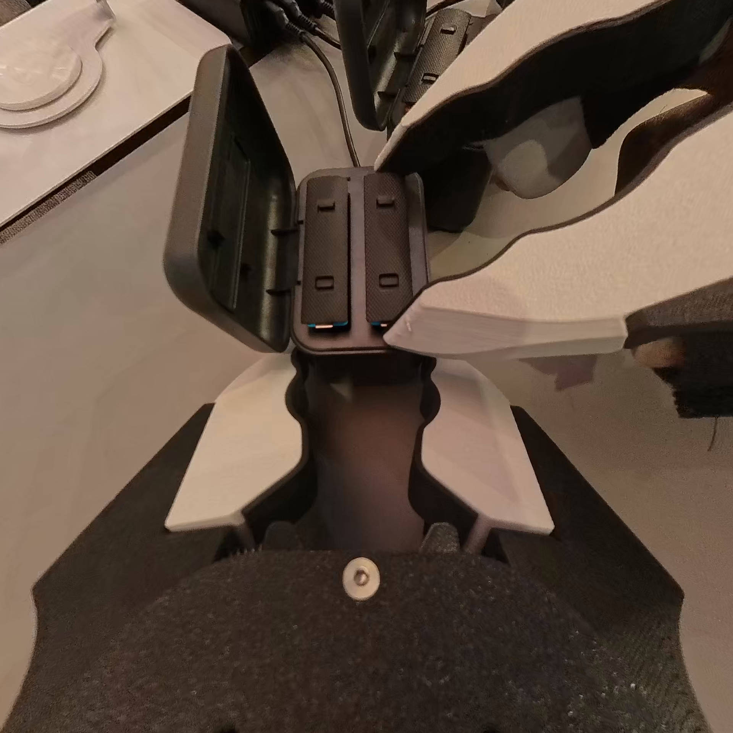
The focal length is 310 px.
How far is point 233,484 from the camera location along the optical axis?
6.7 centimetres

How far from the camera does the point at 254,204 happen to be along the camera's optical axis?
0.10 meters

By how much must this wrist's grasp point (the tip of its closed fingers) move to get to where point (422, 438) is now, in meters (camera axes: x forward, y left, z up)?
(-0.064, -0.016, -0.028)

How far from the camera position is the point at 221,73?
0.249 feet

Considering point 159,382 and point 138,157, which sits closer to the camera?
point 159,382

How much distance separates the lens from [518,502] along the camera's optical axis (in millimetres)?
65

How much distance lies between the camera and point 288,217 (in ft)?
0.39

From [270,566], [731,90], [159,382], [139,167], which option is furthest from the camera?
[139,167]

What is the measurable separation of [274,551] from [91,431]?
14.6 centimetres

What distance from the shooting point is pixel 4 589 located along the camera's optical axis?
127 mm

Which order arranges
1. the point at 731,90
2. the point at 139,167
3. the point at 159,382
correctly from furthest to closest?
the point at 139,167 → the point at 159,382 → the point at 731,90

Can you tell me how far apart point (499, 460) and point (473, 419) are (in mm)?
14

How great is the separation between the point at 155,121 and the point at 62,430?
199mm

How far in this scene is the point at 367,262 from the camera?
0.10 m

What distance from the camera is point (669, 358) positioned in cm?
6.6

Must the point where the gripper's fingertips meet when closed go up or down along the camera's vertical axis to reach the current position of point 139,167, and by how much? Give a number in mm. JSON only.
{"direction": "up", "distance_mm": 113}

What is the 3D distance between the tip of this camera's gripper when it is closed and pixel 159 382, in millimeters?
101

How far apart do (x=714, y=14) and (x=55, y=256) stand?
0.27 metres

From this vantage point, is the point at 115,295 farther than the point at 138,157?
No

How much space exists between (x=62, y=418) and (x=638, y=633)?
8.33 inches

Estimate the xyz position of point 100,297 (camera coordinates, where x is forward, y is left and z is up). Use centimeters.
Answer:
(16.4, 14.2, 3.7)

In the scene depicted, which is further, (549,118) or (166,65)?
(166,65)

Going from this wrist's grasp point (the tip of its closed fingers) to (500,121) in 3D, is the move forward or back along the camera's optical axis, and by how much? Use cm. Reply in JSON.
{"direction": "back", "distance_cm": 5.7}

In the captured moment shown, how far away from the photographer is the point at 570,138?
100 mm

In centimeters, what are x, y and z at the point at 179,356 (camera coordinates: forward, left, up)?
(15.3, 9.3, 0.5)

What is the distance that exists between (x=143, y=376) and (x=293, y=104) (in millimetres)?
190

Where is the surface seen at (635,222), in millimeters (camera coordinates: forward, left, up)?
(54, -48, 25)
